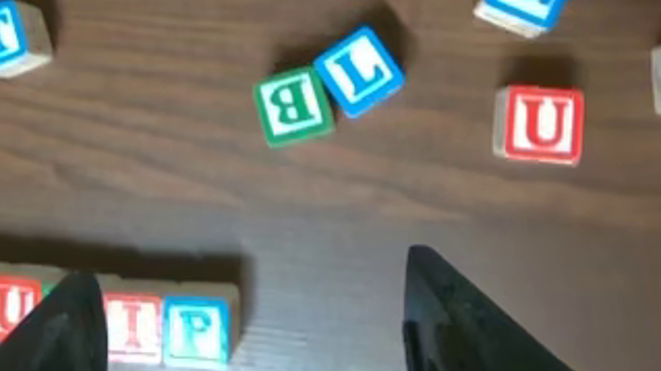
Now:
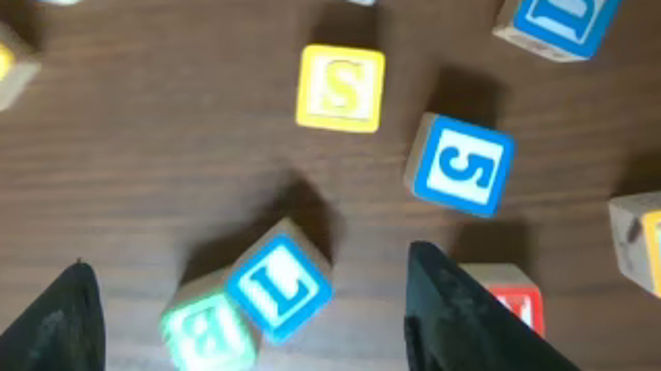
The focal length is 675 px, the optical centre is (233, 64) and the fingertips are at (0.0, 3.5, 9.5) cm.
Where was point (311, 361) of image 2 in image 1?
[377, 159]
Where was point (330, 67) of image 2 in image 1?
out of view
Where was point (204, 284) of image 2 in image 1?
[292, 73]
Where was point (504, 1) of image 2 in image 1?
out of view
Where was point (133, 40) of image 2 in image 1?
out of view
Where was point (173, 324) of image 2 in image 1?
[264, 93]
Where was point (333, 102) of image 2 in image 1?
out of view
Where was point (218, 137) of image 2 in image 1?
out of view
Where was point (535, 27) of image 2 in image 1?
out of view
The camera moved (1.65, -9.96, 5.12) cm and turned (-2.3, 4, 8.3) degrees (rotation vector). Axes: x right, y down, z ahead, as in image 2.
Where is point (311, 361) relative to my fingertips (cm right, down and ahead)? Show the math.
Match in image 1: (377, 159)
Lens distortion: small
With the camera's turn undone = (377, 159) rotated by (2.3, -4, -8.3) degrees = (338, 113)
Disparity in y = 113 − 361 = -248 px
Pixels from centre = 113 − 64 = 49 px
Depth = (focal length × move down − pixels from centre × move ahead) / disparity = (675 × (-9.96) − 49 × 5.12) / (-248) = (-6723 − 250.88) / (-248) = -6973.88 / (-248) = 28.1 cm
Right of the camera = (x − centre x) × depth / focal length = (311 − 233) × 28.1 / 675 = 3.2 cm
Down from the camera = (y − centre y) × depth / focal length = (361 − 64) × 28.1 / 675 = 12.4 cm
From the fingertips = (right, down, depth) − fingertips = (3.2, 12.4, 28.1) − (0.0, 3.5, 9.5) = (3.2, 8.9, 18.6) cm
Between the fingers? no
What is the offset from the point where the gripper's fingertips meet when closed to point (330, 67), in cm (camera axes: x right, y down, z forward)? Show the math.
Match in image 1: out of view, so can't triangulate
Depth by eye ≈ 25.1 cm
Right of the camera = (x − centre x) × depth / focal length = (330 − 233) × 25.1 / 675 = 3.6 cm
Down from the camera = (y − centre y) × depth / focal length = (67 − 64) × 25.1 / 675 = 0.1 cm
From the fingertips = (right, down, depth) − fingertips = (3.6, 0.1, 25.1) − (0.0, 3.5, 9.5) = (3.6, -3.4, 15.6) cm
Between the fingers? no
